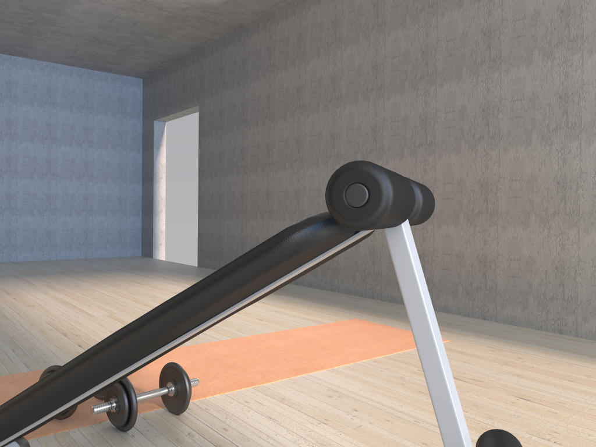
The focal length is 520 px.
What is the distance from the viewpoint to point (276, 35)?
525 centimetres

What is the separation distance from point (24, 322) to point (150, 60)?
190 inches

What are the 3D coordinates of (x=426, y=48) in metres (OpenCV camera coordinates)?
(0.94, -1.28, 3.77)

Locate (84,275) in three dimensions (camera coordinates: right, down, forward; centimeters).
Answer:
(-231, 56, 559)

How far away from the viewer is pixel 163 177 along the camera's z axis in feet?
25.6

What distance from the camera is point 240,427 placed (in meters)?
1.65

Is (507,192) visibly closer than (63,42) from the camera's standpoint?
Yes

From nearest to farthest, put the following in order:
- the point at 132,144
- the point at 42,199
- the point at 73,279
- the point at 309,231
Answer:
the point at 309,231, the point at 73,279, the point at 42,199, the point at 132,144

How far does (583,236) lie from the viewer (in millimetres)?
2920

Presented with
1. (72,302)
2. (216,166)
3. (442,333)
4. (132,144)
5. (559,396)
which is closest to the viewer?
(559,396)

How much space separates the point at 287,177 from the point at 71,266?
316 cm

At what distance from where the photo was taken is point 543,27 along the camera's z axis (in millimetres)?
3098

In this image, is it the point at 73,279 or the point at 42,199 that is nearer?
the point at 73,279

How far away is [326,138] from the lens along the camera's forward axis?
4.64 meters

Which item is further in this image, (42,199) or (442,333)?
(42,199)

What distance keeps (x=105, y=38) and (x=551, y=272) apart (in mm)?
5545

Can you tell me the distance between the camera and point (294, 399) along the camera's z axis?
1.91 metres

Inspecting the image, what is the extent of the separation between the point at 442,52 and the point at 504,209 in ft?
4.01

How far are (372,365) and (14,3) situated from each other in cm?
512

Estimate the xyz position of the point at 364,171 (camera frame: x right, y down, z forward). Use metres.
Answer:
(0.08, -0.06, 0.59)

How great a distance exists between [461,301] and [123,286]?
3.01m

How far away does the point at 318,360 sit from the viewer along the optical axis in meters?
2.41

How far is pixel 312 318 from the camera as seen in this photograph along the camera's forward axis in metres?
3.39
